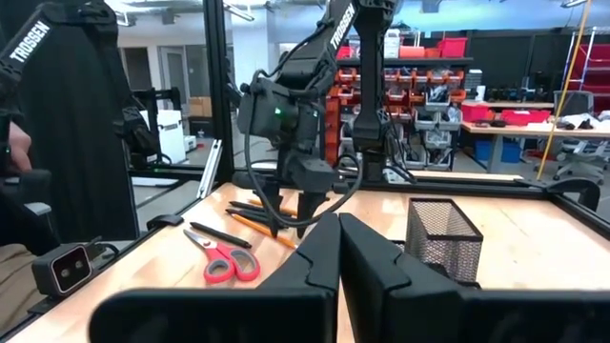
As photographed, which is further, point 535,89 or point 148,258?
point 535,89

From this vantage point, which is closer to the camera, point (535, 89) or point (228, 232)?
point (228, 232)

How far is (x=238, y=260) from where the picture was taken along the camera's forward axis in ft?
1.40

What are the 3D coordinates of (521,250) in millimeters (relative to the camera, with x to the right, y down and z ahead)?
(322, 117, 455)

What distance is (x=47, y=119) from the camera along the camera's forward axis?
5.967ft

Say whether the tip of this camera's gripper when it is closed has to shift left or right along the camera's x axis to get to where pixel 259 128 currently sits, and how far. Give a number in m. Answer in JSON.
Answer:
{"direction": "left", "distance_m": 0.071}

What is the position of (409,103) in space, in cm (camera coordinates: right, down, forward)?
(71.1, -47.3, 211.2)

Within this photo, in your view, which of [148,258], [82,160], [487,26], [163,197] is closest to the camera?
[148,258]

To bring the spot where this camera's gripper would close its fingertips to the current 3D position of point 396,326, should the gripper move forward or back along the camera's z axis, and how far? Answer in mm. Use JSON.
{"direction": "back", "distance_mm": 56}

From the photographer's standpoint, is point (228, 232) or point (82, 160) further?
point (82, 160)

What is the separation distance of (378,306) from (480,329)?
2.9cm

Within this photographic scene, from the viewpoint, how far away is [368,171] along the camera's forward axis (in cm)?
70.6

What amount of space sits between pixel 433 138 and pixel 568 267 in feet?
5.82

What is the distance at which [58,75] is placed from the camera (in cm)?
176.6

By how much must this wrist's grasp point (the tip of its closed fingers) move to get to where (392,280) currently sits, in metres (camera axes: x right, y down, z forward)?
(0.006, 0.003, -0.049)

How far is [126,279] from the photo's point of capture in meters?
0.39

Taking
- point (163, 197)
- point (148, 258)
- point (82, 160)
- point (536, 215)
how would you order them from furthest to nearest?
point (163, 197) > point (82, 160) > point (536, 215) > point (148, 258)

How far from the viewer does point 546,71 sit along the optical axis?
350.4 cm

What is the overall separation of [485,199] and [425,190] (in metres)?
0.12

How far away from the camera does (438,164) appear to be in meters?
2.11

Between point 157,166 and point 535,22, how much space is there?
185.36 inches

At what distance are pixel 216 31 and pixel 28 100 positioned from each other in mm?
1828

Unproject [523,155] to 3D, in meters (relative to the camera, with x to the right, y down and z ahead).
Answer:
(2.412, -0.181, 3.375)

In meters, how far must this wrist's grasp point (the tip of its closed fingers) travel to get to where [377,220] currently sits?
0.47

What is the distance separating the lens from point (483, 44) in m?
3.54

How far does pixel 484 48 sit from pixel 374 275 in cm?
430.1

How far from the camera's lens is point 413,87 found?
2061mm
